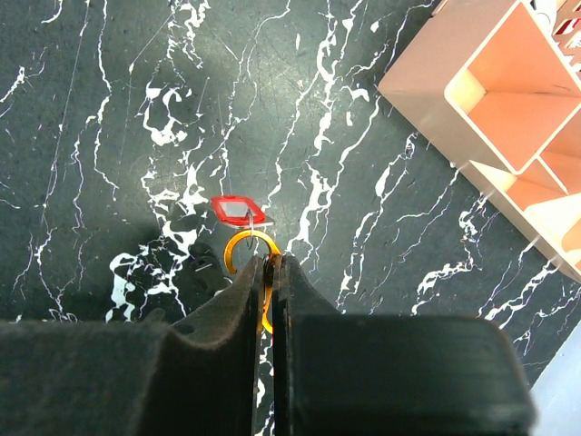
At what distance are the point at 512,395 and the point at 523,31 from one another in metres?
0.246

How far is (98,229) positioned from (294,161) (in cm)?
16.1

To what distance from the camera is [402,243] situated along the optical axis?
340mm

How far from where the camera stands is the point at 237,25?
24.2 centimetres

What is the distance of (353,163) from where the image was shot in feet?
0.979

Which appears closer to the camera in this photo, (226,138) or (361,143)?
(226,138)

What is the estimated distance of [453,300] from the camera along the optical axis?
15.08 inches

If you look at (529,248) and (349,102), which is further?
(529,248)

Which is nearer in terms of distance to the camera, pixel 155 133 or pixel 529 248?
pixel 155 133

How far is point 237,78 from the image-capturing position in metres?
0.254

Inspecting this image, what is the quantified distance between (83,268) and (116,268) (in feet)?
0.079

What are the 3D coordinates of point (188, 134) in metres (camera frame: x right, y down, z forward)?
(-0.075, -0.063, 0.261)

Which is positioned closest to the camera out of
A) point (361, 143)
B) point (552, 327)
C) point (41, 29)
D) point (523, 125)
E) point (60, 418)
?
point (60, 418)

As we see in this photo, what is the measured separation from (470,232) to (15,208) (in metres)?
0.390

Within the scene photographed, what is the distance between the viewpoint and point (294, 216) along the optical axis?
0.305 meters

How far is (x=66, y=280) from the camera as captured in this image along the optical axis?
0.281m

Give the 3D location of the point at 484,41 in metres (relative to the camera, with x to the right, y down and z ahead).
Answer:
(0.106, -0.098, 0.193)

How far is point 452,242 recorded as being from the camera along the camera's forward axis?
1.159 ft

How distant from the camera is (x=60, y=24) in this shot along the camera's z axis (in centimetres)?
22.0

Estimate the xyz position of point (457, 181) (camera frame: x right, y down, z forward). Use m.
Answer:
(0.154, -0.037, 0.328)

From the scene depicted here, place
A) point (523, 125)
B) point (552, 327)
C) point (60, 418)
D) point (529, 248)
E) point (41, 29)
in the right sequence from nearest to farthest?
point (60, 418)
point (41, 29)
point (523, 125)
point (529, 248)
point (552, 327)

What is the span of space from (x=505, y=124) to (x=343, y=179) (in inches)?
4.98

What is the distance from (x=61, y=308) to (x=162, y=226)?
109 mm
